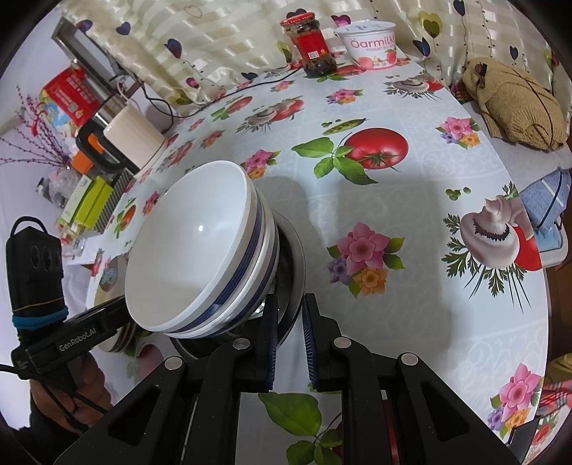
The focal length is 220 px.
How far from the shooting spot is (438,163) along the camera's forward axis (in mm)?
156

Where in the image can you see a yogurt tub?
(371,43)

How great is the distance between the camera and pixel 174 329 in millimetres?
89

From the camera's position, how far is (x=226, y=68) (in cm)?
42.1

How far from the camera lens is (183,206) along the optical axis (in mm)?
150

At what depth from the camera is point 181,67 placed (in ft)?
1.34

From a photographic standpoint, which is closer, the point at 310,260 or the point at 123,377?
the point at 310,260

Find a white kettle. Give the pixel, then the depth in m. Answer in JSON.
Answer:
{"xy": [132, 138], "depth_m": 0.407}

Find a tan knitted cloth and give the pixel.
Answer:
(515, 104)

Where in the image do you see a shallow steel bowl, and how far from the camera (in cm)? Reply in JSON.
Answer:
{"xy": [297, 257], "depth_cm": 12.9}

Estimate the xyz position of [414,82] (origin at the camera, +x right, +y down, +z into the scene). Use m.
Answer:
(0.191, -0.238, 0.219)

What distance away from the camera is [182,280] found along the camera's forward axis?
0.14 metres

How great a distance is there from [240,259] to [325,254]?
0.305 feet

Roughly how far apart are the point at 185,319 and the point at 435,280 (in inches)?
5.92

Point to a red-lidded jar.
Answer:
(314, 46)

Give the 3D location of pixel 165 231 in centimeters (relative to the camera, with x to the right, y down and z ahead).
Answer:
(-9.1, -0.9, 15.0)

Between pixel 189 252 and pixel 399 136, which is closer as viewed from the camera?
pixel 189 252

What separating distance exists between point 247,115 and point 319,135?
0.19m

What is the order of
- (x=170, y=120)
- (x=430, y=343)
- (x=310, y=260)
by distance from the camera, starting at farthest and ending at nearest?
1. (x=170, y=120)
2. (x=310, y=260)
3. (x=430, y=343)

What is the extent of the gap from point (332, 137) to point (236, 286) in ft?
0.68

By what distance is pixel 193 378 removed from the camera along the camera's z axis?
0.06 meters

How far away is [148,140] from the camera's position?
1.451 ft
